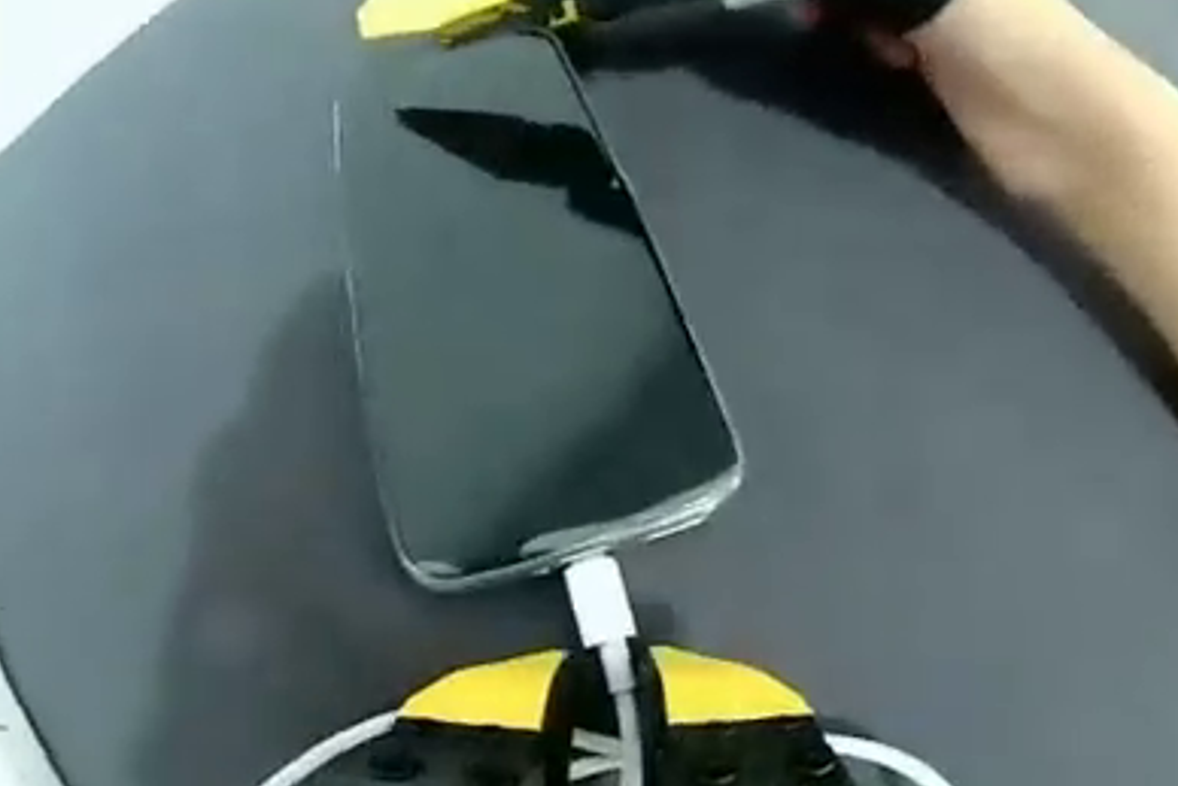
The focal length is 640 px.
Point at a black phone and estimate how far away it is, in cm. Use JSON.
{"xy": [541, 405], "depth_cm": 14.5}
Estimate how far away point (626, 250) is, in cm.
16.1
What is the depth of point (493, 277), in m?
0.16
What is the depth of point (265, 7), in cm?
25.0
